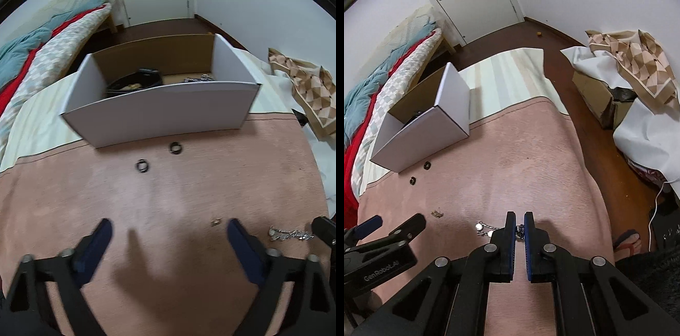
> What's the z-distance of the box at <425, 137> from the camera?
193 millimeters
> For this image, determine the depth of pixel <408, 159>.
226 millimeters
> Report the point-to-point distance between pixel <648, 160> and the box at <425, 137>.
571 millimeters
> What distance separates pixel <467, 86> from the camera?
255 millimeters
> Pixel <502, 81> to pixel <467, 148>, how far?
134 millimeters
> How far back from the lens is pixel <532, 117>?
191 millimeters
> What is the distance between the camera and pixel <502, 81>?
244 millimeters
